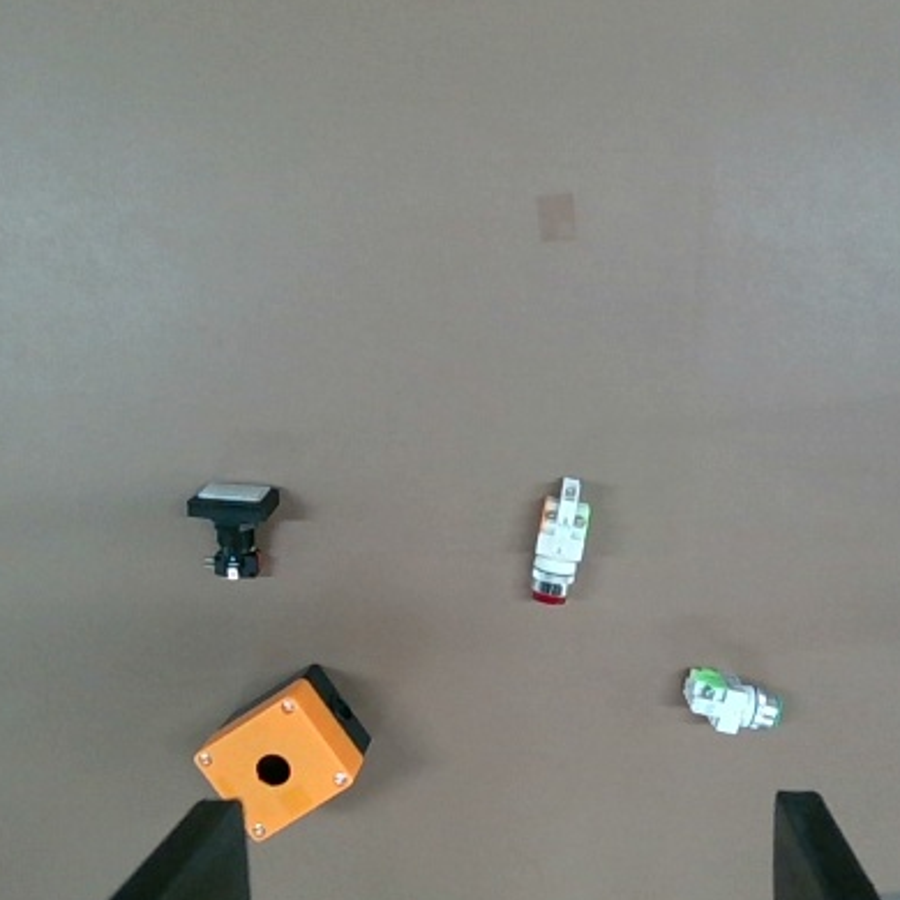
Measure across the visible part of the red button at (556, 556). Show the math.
True size ≈ 8.2 cm
Edges: (548, 600), (573, 478)
Size in the image = √((573 − 548)² + (600 − 478)²) = 125 px
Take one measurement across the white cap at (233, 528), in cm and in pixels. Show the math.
True size ≈ 6.4 cm
Edges: (233, 483), (233, 578)
Size in the image = 578 − 483 = 95 px
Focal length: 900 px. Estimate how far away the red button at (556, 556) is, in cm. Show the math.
Distance = focal length × true size / size in the image = 900 × 8.2 / 125 = 59.0 cm
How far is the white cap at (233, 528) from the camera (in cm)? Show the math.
Distance = focal length × true size / size in the image = 900 × 6.4 / 95 = 60.6 cm
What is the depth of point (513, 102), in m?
0.570
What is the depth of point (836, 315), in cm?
59.6
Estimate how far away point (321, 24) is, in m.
0.559
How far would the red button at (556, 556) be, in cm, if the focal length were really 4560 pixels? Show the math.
Distance = focal length × true size / size in the image = 4560 × 8.2 / 125 = 299.1 cm
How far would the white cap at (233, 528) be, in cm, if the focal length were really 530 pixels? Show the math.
Distance = focal length × true size / size in the image = 530 × 6.4 / 95 = 35.7 cm
